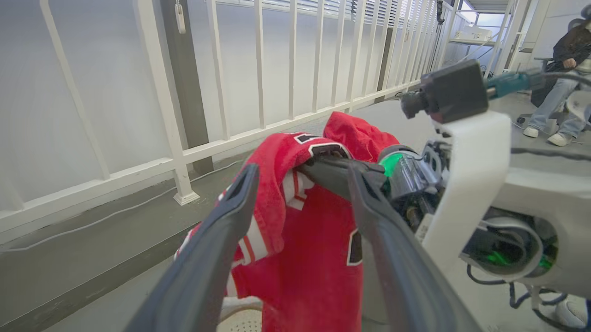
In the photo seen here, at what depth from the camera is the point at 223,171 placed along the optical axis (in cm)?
103.6

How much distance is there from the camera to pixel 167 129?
2.322ft

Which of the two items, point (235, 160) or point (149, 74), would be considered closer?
point (149, 74)

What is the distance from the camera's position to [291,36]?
98.4 cm

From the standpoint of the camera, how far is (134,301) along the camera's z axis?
22.79 inches

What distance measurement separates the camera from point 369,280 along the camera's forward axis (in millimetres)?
442

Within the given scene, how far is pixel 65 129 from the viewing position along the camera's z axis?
0.70m

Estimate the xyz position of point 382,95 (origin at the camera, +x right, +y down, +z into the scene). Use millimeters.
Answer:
(792, -568, 2016)

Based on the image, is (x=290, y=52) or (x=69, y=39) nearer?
(x=69, y=39)

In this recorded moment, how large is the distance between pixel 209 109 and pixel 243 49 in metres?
0.32

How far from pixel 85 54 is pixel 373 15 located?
5.156ft

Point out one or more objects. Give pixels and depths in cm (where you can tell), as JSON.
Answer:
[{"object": "jersey", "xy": [304, 258]}, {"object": "basket", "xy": [245, 318], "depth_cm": 45.7}, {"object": "seated person", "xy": [563, 66]}]

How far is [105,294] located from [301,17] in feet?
4.23

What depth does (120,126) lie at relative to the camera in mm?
814

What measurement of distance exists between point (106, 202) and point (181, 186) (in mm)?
299

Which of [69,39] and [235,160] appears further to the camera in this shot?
[235,160]

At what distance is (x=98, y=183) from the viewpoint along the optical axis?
61.6 cm

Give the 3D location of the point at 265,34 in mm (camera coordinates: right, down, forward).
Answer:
(-134, -567, 1018)
